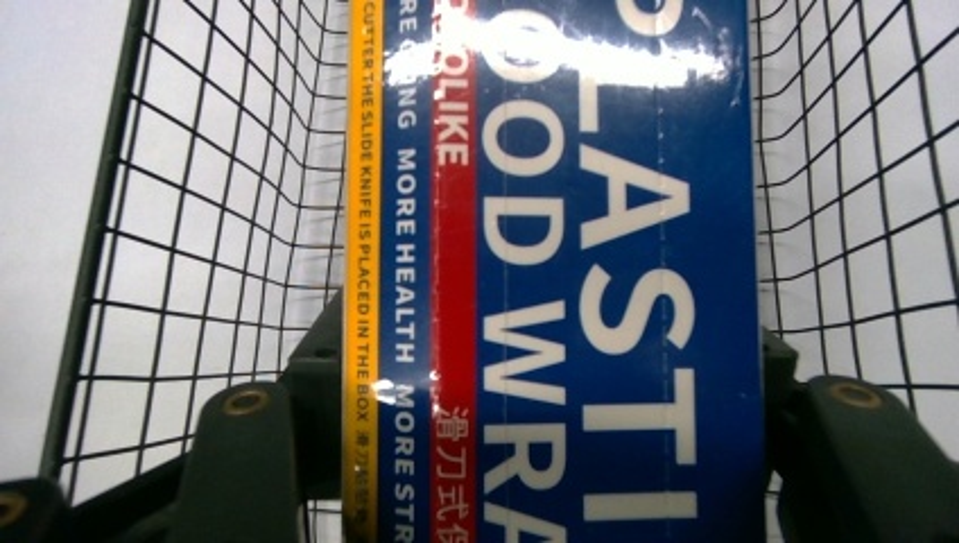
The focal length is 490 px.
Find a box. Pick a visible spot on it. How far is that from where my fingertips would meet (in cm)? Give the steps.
Where the fingertips would meet: pixel (517, 299), depth ≈ 11.2 cm
Box: pixel (555, 394), depth ≈ 5.4 cm
Ahead = object depth - fingertip depth = 5.4 - 11.2 = -5.8 cm
Right of the fingertips ≈ 0.0 cm
Down from the fingertips ≈ 0.7 cm
Straight-line distance = √(ahead² + right² + down²) = √((-5.8)² + 0.0² + 0.7²) = 5.8 cm
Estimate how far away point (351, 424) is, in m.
0.06
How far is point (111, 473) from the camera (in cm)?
15.9
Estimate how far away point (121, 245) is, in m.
0.18
